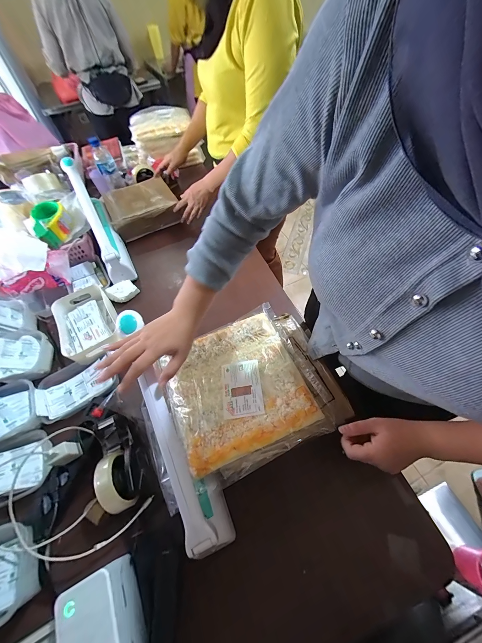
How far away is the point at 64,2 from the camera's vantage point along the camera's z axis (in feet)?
3.63

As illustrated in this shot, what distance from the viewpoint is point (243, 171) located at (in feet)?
1.05

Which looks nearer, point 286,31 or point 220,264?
point 220,264

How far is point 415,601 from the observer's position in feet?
1.22

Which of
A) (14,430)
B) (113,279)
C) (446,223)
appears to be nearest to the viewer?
(446,223)

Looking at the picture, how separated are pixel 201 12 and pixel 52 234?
168.4 centimetres

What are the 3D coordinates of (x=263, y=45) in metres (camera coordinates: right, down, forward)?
(0.050, -0.616, 0.536)

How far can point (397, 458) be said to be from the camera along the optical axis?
36.5cm

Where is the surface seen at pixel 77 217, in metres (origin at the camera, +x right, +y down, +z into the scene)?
(-0.521, -0.329, 0.764)

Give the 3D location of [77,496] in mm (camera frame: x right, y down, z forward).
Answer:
(-310, 332, 456)

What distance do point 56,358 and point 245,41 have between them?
3.015ft

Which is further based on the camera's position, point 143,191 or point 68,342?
point 143,191

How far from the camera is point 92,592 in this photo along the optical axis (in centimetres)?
34.7

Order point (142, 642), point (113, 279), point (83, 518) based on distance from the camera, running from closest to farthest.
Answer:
point (142, 642) < point (83, 518) < point (113, 279)

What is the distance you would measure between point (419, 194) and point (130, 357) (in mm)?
378

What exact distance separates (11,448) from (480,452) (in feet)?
2.66

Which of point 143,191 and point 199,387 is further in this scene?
point 143,191

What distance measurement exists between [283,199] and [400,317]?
0.20 meters

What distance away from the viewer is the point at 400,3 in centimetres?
13.2

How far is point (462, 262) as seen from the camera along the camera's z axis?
16.9 centimetres

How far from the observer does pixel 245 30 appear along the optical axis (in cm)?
53.8

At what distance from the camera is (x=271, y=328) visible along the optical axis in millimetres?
513

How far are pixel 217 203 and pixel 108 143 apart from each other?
116.6cm
